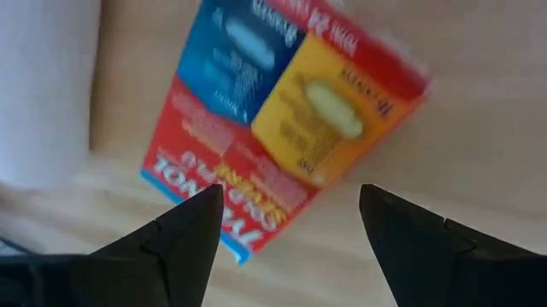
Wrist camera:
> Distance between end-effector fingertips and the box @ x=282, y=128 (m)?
0.030 meters
